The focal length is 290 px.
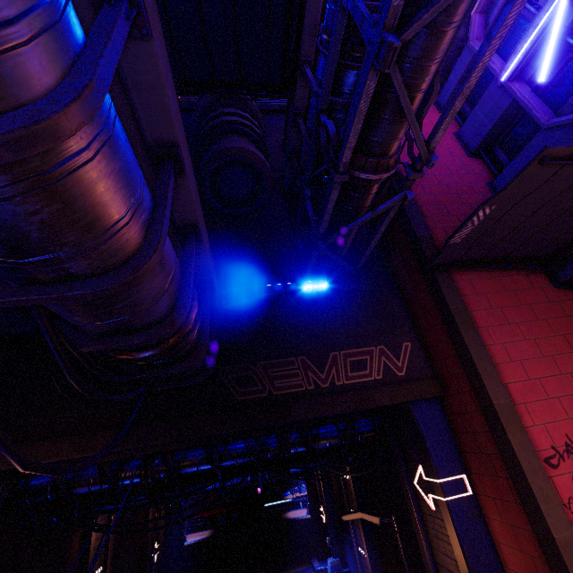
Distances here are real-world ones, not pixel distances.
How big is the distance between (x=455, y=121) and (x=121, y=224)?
15134 millimetres

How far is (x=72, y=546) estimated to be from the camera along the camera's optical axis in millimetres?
12398

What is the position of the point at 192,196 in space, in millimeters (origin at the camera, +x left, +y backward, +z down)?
(1416, -4336, -1362)

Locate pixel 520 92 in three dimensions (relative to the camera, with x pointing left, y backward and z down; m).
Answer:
(-7.41, -9.07, -6.14)

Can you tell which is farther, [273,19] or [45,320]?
[273,19]

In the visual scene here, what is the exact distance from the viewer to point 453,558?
26.1 ft

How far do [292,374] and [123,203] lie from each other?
716cm

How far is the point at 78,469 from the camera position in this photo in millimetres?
4512

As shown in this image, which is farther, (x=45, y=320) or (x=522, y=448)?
(x=522, y=448)

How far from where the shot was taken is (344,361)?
29.7 ft

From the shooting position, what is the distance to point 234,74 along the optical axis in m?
8.95

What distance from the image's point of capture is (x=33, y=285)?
266cm

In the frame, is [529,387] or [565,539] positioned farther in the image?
[529,387]

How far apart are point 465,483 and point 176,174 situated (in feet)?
34.0

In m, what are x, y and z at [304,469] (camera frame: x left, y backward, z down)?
(-0.77, -11.95, 7.64)

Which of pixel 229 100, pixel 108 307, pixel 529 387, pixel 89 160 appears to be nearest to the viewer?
pixel 89 160

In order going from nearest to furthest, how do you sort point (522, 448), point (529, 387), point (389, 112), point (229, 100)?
1. point (389, 112)
2. point (522, 448)
3. point (529, 387)
4. point (229, 100)

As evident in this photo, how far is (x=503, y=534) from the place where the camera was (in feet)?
23.3

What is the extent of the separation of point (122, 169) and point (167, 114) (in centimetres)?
118

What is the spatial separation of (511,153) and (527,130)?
32.6 inches

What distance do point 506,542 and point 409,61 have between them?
1086 cm

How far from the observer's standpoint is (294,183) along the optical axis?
12.5 m

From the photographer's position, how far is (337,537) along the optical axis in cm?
2075
